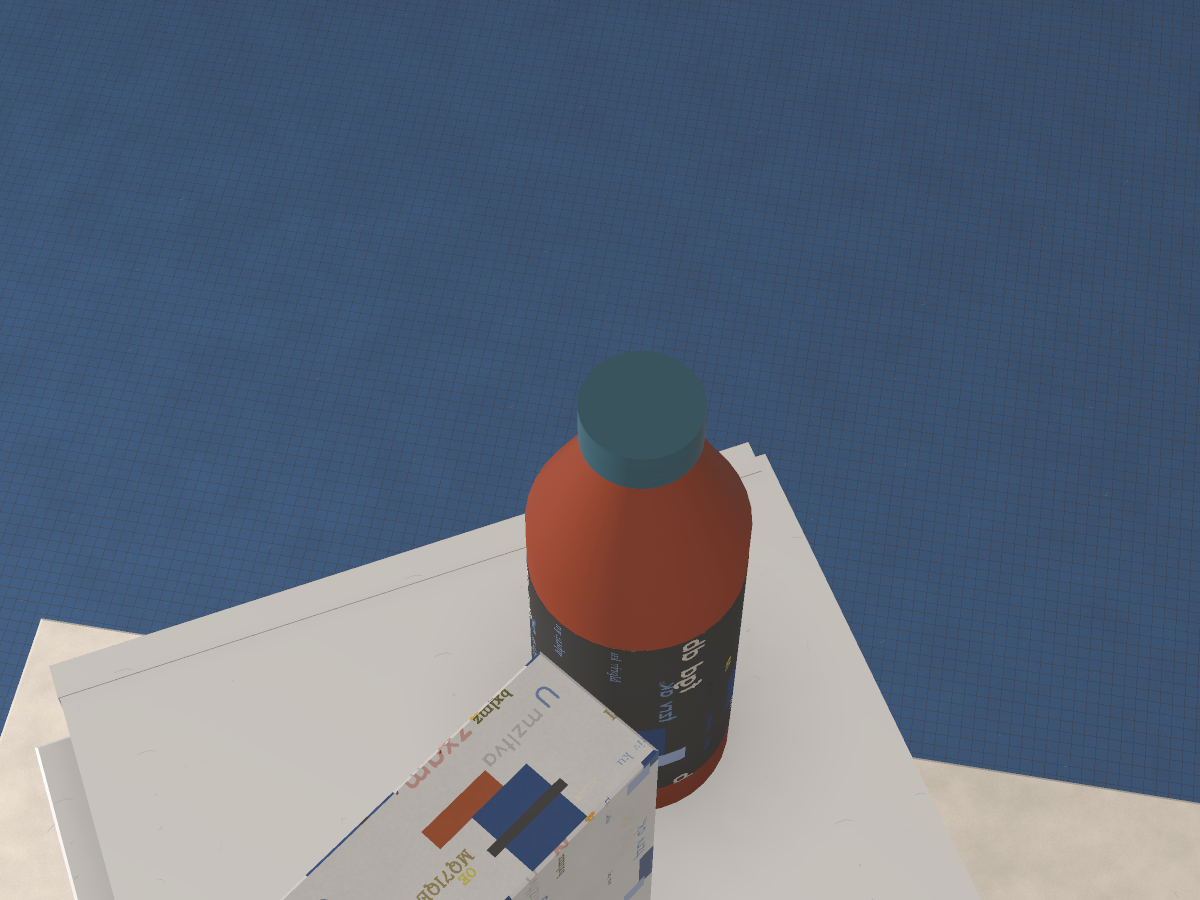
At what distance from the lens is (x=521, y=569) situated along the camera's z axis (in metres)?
0.69

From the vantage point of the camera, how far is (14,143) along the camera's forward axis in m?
2.63

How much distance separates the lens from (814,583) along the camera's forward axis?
691 mm

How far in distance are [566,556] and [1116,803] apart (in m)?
0.90

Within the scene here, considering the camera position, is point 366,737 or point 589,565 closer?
point 589,565

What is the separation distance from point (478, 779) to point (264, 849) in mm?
196

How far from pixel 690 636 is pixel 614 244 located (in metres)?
2.01

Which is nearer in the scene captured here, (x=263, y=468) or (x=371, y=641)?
(x=371, y=641)

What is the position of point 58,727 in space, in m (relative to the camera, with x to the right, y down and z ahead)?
(-0.333, 0.171, 1.388)

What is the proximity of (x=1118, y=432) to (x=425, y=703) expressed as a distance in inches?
73.28

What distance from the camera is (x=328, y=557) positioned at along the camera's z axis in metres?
2.34

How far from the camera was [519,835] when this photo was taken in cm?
46.3

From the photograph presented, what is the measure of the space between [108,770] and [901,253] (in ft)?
6.50

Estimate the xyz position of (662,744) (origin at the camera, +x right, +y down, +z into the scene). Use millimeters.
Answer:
(17, 80, 614)

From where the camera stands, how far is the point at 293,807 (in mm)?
652

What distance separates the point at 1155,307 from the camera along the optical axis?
2513 millimetres

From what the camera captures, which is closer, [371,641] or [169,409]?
[371,641]

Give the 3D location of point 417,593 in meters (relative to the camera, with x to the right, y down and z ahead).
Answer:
(-0.056, 0.044, 0.689)

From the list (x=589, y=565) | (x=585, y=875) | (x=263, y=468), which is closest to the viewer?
(x=585, y=875)

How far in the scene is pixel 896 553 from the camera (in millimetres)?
2347

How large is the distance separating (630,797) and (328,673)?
8.49 inches

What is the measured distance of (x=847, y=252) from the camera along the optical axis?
2.55 meters

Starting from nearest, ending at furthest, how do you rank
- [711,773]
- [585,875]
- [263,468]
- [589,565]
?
[585,875], [589,565], [711,773], [263,468]
